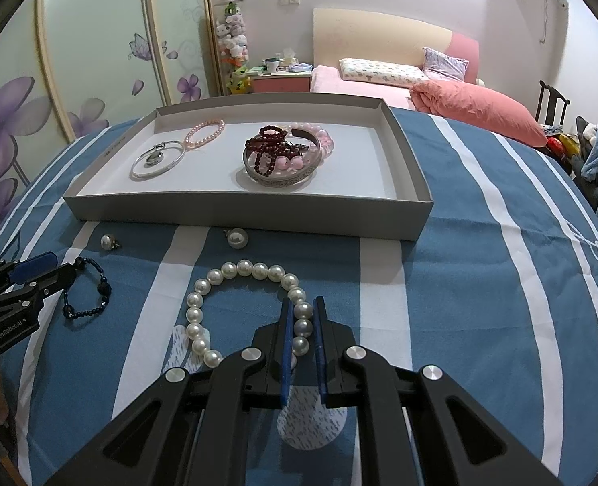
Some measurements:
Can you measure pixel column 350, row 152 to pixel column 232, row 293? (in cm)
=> Approximately 17.1 cm
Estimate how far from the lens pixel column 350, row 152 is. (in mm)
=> Approximately 226 mm
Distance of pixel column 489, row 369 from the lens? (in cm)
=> Approximately 9.4 cm
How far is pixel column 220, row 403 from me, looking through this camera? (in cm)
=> Approximately 5.1 cm
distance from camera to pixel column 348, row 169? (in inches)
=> Approximately 8.1 in
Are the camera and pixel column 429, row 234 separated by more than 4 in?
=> Yes
